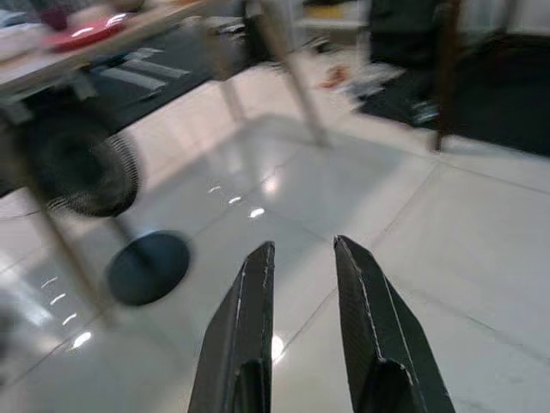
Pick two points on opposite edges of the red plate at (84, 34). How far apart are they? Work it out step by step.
Real size ≈ 19.4 cm
Endpoints: (46, 46), (125, 22)
Apparent size = √((125 − 46)² + (46 − 22)²) = 83 px
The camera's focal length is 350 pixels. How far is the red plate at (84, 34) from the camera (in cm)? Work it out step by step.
Depth = focal length × real size / apparent size = 350 × 19.4 / 83 = 81.8 cm
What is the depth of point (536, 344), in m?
0.778
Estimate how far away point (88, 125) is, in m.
0.894
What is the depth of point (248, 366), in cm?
6.3
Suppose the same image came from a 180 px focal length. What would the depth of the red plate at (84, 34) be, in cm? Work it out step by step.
Depth = focal length × real size / apparent size = 180 × 19.4 / 83 = 42.1 cm
